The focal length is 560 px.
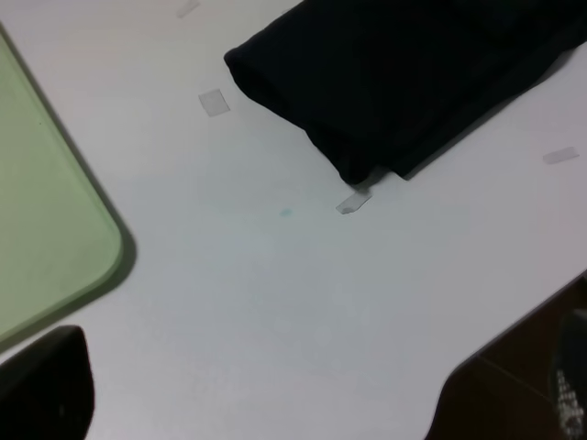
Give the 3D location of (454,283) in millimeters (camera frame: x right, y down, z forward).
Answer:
(112, 46, 389)

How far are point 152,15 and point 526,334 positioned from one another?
1.437 ft

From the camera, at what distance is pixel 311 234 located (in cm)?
41.3

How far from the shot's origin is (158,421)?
1.148 feet

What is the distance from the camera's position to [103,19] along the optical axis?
0.550 metres

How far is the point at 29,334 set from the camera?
38.3 cm

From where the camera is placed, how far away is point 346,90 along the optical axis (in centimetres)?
45.4

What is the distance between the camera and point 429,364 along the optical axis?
361 mm

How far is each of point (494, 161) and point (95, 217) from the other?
312 mm

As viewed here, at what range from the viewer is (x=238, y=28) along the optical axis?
0.534m

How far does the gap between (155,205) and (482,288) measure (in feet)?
0.813

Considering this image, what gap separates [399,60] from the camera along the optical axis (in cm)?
45.6

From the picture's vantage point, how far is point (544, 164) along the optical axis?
438 millimetres

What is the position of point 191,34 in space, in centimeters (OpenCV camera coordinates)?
(-9.6, -17.3, 53.2)

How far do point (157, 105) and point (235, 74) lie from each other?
7.5cm

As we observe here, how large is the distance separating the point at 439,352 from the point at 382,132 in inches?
6.72

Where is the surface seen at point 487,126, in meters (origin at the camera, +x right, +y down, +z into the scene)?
(0.160, -0.075, 0.460)

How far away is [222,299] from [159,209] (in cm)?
9.2
